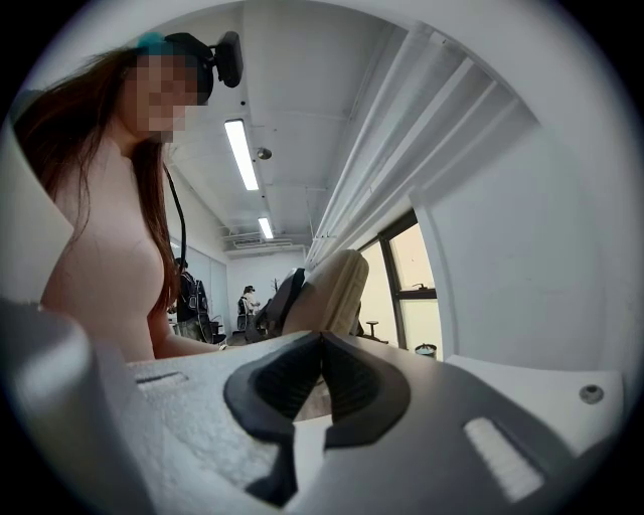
need distance the spot at 328,144 to the spot at 208,189
Answer in metres. Leave out the unit.
2.66
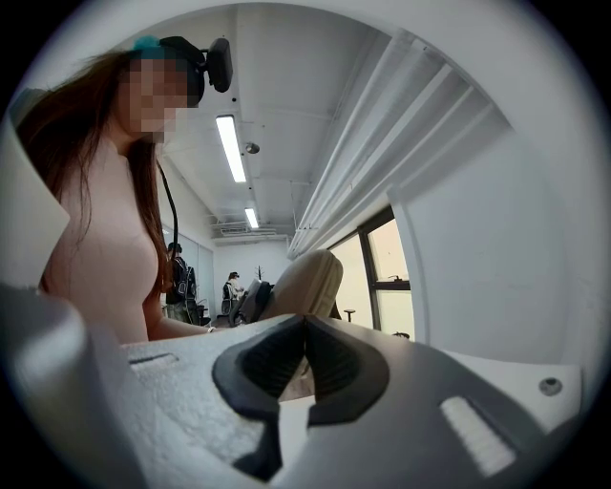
need distance the spot at 334,120 to the spot at 310,239
Answer in metres. Leave out the unit.
2.50
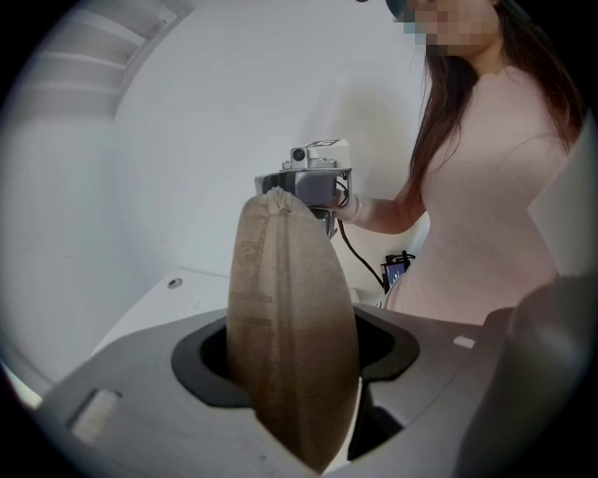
need distance the spot at 186,162 to the spot at 359,164
Answer in metres. Leave out the unit.
0.54
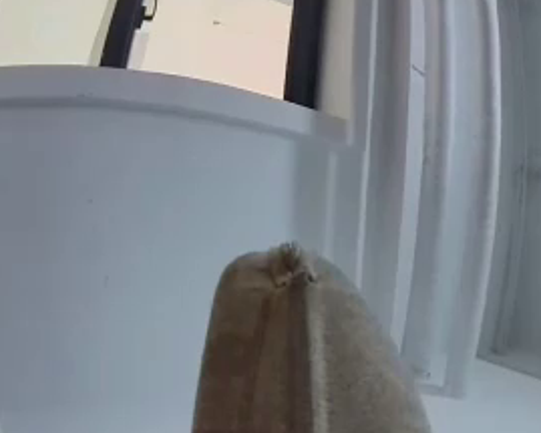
need distance the spot at 184,240 to the spot at 200,301
Answer in metres. Leave out the unit.
0.21
